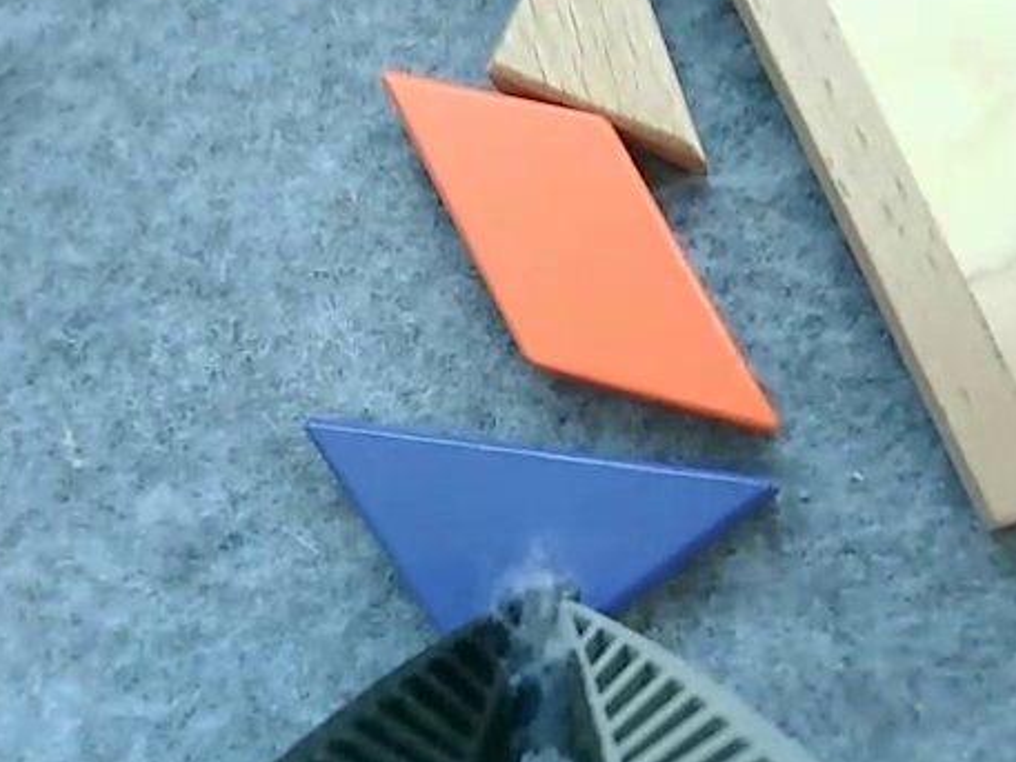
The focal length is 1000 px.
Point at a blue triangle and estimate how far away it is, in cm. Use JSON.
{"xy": [472, 518], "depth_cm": 13.4}
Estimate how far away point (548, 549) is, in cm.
13.2
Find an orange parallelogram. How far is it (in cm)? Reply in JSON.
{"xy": [596, 289], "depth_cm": 13.5}
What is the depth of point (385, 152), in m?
0.153
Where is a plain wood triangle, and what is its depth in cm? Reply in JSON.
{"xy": [581, 45], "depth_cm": 13.9}
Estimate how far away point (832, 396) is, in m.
0.137
